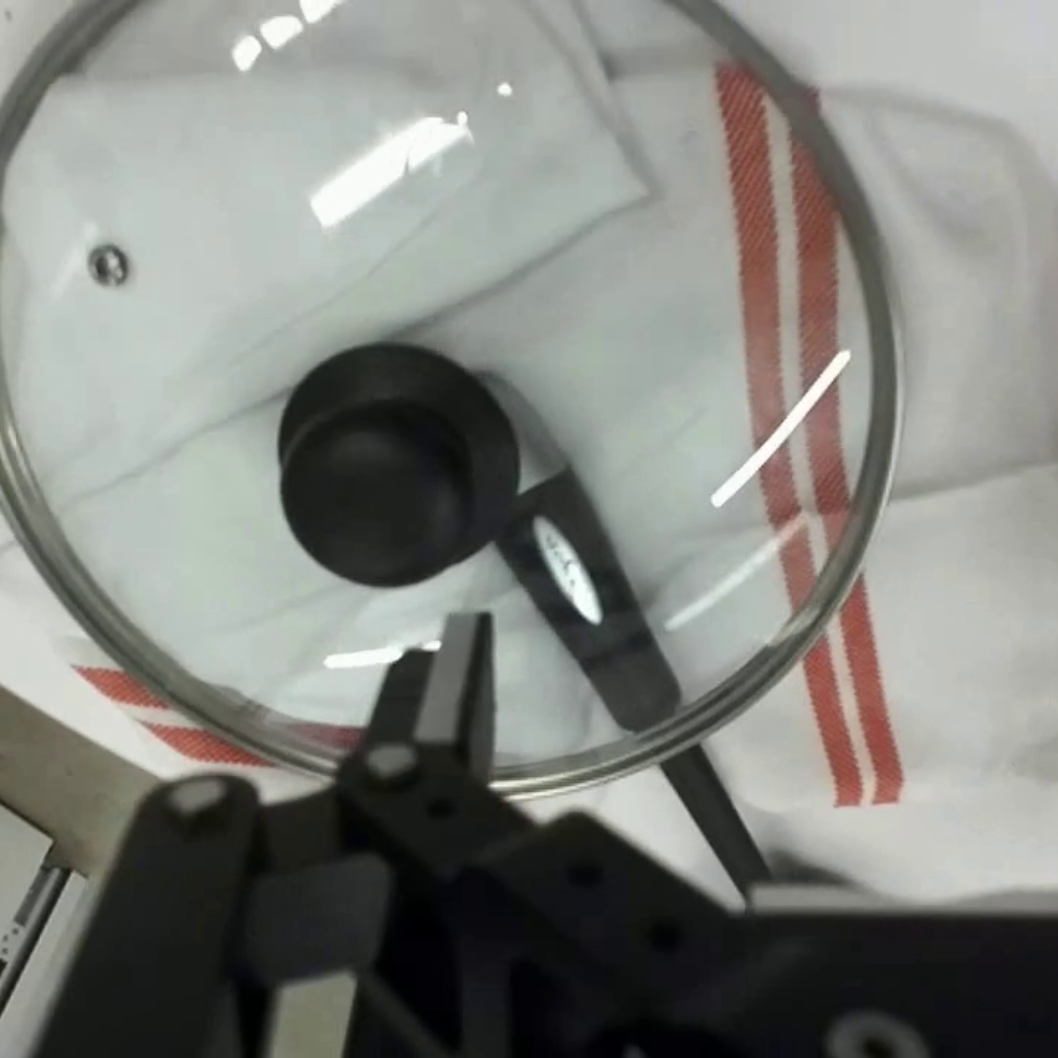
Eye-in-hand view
With the gripper opened to 4.8 in, will the dark round knob seen at (400,457) fit between the fingers? True or false? Answer: True
For the towel seen at (675,321) and the dark round knob seen at (400,457), which is farther from the camera? Answer: The towel
